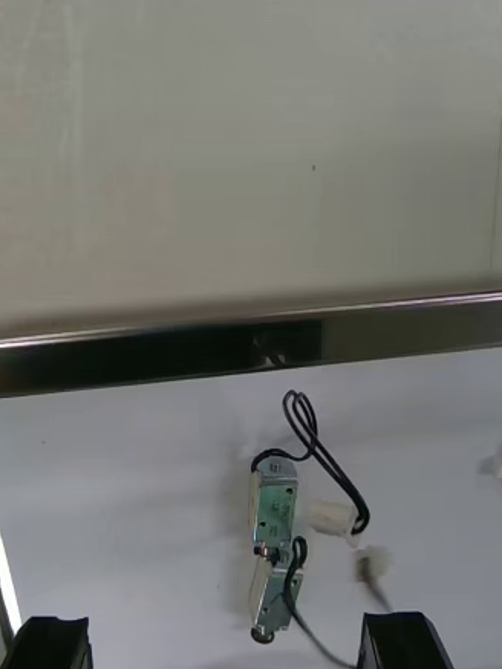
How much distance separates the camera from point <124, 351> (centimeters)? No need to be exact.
It's 11 cm away.
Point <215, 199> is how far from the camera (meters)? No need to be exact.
Point <215, 199> sits about 0.14 m away.
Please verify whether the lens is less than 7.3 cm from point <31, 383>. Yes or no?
No.
